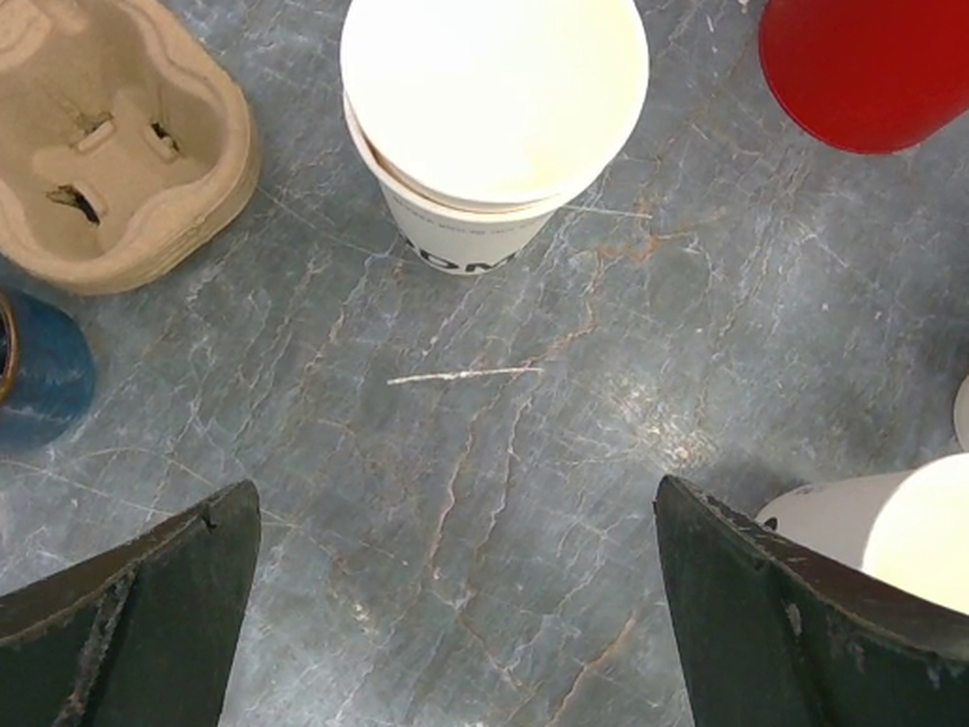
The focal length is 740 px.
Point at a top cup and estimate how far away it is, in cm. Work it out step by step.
Location: (494, 64)
Edges: (344, 80), (646, 80)
Apparent size = 646 - 344 = 302 px
Physical size: about 8.7 cm
Depth = focal length * physical size / apparent size = 740 * 8.7 / 302 = 21.3 cm
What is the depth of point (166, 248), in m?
0.270
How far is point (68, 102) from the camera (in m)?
0.296
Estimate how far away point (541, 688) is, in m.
0.321
